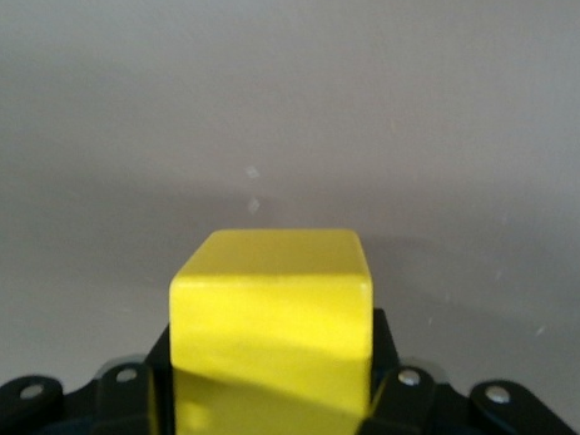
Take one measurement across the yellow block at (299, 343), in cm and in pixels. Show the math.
Physical size ~ 4.9 cm
Endpoints: (172, 343), (371, 343)
Size in pixels = 371 - 172 = 199 px
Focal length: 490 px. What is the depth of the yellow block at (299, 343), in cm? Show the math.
Distance from the camera = focal length * physical size / size in pixels = 490 * 4.9 / 199 = 12.1 cm
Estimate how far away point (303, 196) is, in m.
0.225
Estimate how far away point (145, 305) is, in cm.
23.7
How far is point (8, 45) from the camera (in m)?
0.220
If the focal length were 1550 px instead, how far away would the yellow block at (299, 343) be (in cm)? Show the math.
Distance from the camera = focal length * physical size / size in pixels = 1550 * 4.9 / 199 = 38.2 cm
